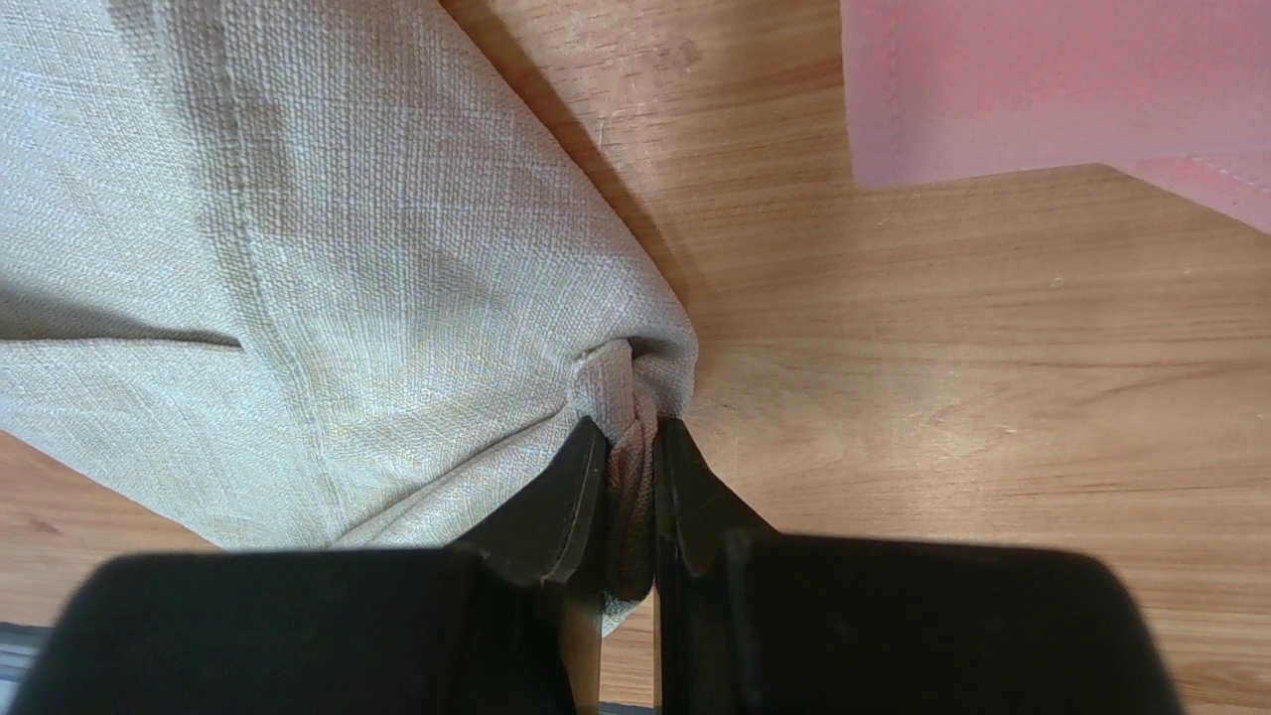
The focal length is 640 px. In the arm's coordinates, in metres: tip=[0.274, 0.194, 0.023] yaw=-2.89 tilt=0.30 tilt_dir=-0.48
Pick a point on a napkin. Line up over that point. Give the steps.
Napkin: pixel (298, 253)
Where the gripper would land: (634, 400)
Gap right in the picture ~ -0.078 m
Gap up in the picture ~ 0.035 m
Picture right, in the arm's axes = (cos(yaw), sin(yaw)) = (cos(-2.89), sin(-2.89)) = (-0.969, -0.249)
Picture up, in the arm's axes = (-sin(yaw), cos(yaw)) = (0.249, -0.969)
Move = gap right * picture right + gap up * picture up = -0.078 * (-0.969, -0.249) + 0.035 * (0.249, -0.969) = (0.084, -0.014) m
Target = tip + move = (0.274, 0.194) + (0.084, -0.014) = (0.358, 0.180) m
Distance to move = sqrt(0.084**2 + (-0.014)**2) = 0.085 m
Lined up to begin with (within 0.02 m)? 0.085 >= 0.02, so no
